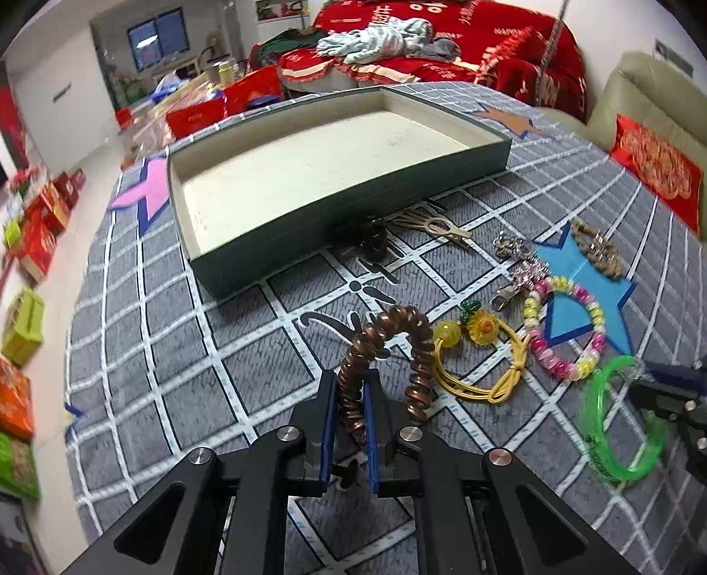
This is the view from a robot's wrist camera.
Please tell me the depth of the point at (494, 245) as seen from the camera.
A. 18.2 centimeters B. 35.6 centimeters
A. 18.2 centimeters
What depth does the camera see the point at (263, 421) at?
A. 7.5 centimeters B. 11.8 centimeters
B. 11.8 centimeters
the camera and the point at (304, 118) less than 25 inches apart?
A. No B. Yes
B. Yes
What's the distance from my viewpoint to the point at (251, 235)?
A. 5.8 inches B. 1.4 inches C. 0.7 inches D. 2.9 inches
A. 5.8 inches
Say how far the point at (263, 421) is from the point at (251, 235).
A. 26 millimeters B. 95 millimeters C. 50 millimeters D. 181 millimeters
B. 95 millimeters
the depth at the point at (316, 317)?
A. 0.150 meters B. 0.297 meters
A. 0.150 meters
